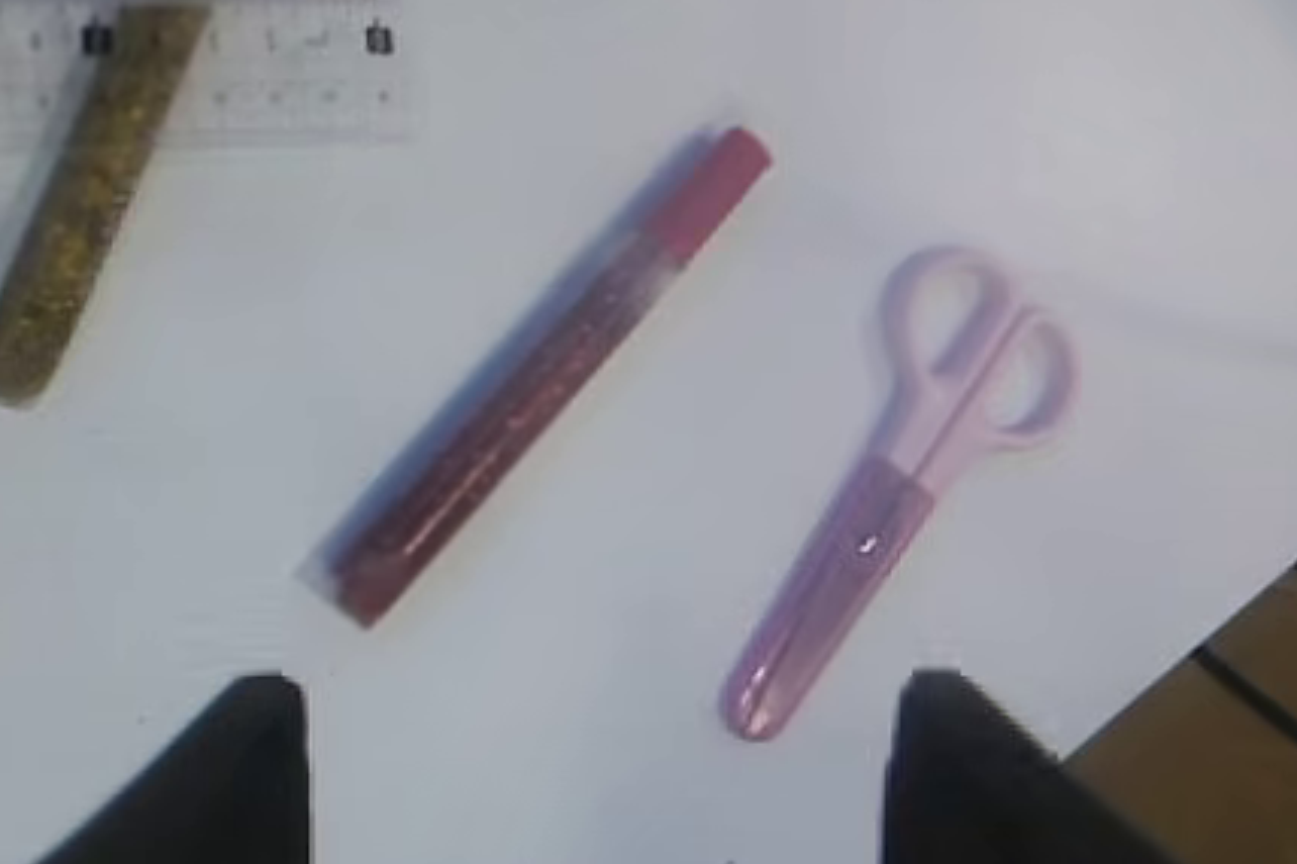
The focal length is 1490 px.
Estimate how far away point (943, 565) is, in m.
0.343
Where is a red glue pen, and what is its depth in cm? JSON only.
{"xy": [546, 374], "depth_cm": 29.7}
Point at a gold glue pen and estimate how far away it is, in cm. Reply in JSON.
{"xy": [131, 71], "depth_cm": 26.5}
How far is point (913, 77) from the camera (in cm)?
33.4
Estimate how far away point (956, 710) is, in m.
0.109
